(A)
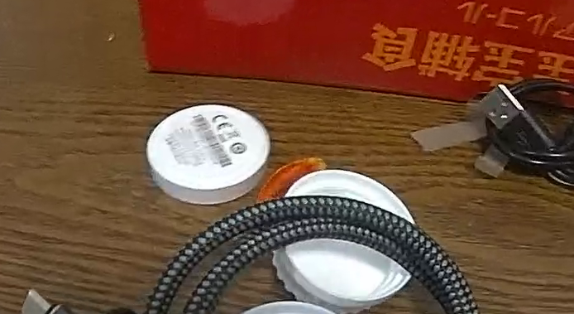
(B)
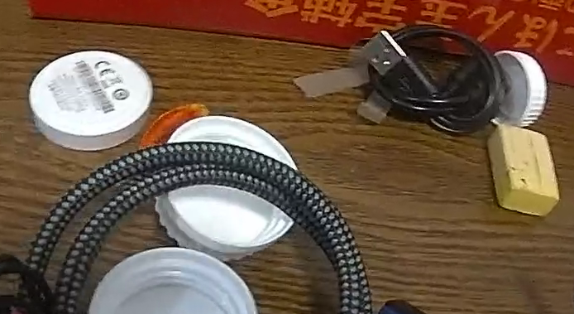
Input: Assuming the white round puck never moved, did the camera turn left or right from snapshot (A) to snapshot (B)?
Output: right
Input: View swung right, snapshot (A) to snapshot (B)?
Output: yes
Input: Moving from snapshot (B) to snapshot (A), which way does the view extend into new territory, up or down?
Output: up
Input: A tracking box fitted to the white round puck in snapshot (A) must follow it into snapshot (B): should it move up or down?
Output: up
